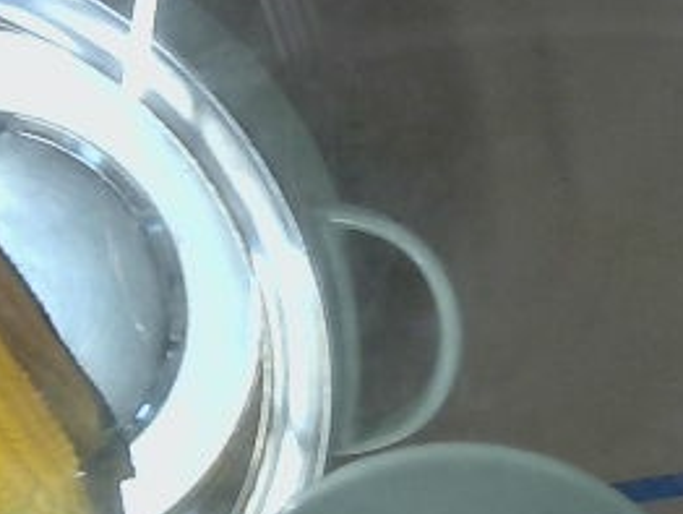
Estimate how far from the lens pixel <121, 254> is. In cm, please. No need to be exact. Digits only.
35

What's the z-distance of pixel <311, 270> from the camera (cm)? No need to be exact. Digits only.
34

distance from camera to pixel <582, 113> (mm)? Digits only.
450

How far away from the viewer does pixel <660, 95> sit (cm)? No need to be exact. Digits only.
43

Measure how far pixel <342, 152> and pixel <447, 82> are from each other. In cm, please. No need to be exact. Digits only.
5

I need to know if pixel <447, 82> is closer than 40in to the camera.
Yes.

